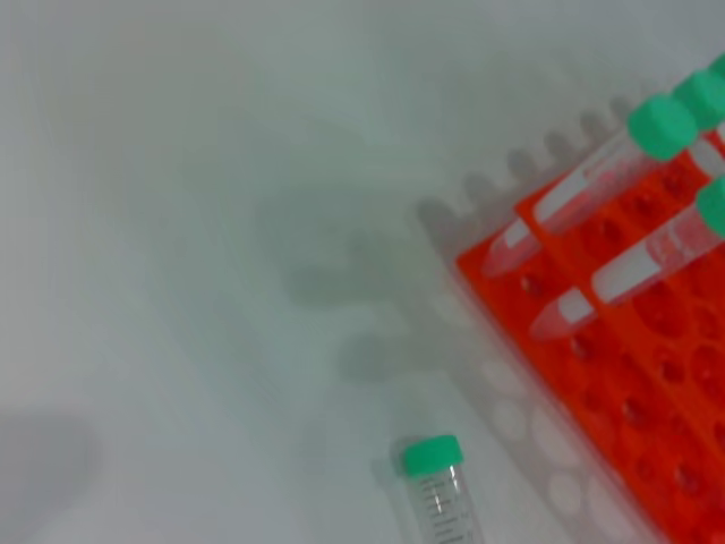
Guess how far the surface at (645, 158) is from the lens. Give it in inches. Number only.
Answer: 8.9
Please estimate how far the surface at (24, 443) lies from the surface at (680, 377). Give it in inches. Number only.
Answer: 8.8
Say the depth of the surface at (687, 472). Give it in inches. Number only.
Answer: 11.6
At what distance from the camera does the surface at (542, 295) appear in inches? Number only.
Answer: 12.0
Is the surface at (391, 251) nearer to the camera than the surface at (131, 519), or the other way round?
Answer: surface at (131, 519)
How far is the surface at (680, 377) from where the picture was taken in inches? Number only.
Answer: 10.1
